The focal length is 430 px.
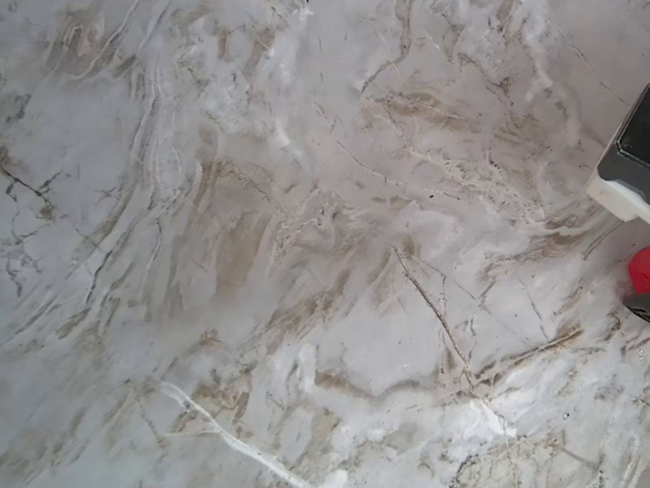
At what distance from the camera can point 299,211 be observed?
0.317 metres

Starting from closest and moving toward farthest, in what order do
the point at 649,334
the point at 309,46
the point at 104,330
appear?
the point at 649,334
the point at 104,330
the point at 309,46

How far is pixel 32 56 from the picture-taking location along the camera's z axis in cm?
40.9

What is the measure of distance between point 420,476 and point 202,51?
0.333 metres

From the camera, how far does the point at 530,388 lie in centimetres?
24.5

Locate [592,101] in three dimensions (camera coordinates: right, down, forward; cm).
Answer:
(19.6, -9.9, 28.7)

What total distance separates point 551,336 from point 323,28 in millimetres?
276

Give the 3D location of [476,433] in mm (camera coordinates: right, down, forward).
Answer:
(95, 112, 246)

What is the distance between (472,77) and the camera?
0.314m

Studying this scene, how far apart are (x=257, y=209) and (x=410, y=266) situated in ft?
0.380

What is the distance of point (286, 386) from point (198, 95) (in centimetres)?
21.5

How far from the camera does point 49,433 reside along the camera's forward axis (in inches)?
12.46

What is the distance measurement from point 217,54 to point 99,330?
20.7 centimetres

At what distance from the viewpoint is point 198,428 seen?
29.2 centimetres

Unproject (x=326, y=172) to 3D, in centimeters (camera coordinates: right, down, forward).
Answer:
(0.5, -4.7, 32.0)

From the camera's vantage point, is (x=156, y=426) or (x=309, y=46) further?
(x=309, y=46)

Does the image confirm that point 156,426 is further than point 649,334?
Yes

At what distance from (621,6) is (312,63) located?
24.3 centimetres

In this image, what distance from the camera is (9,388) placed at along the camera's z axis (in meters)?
0.332

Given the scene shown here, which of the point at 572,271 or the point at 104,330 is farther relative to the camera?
the point at 104,330

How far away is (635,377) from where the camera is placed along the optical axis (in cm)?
23.0

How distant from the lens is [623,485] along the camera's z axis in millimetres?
215

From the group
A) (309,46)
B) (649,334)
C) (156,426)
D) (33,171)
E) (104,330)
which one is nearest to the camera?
(649,334)
